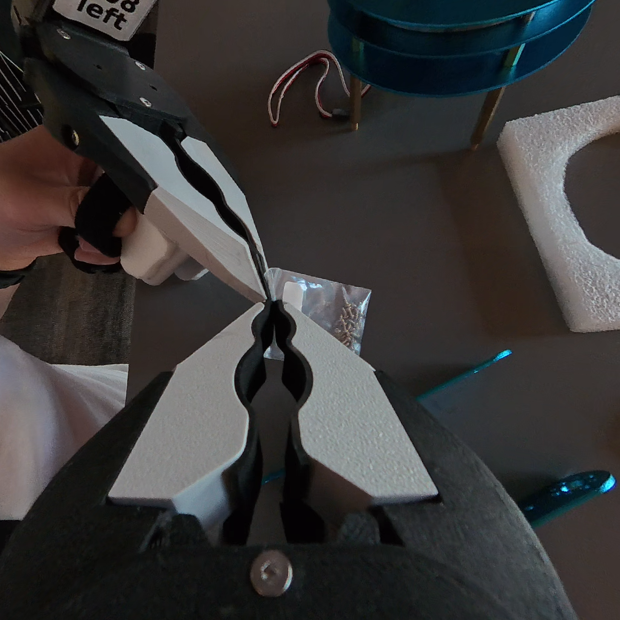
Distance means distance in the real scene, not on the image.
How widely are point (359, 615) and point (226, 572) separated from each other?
0.063 ft

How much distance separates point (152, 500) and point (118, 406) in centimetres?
19.7

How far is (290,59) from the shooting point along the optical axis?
0.861 feet

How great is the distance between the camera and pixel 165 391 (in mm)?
84

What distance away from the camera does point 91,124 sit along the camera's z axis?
0.133 metres

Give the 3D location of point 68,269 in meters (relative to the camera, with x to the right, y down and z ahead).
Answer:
(-1.082, -0.179, 1.435)

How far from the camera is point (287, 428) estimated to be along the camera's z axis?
0.165 m

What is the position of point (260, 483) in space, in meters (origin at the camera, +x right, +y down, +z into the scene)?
(-0.024, 0.082, 0.154)

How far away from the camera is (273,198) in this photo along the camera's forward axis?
8.61 inches

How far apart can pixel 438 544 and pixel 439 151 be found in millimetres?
215

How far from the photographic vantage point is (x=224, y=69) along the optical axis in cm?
26.8

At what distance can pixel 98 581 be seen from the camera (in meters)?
0.044

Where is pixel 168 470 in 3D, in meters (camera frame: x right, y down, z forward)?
(-0.029, 0.032, 0.064)

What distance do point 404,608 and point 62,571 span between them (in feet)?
0.170

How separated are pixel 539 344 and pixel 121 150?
20.2 centimetres

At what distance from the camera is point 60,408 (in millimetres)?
191

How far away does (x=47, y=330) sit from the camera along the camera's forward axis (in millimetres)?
1320
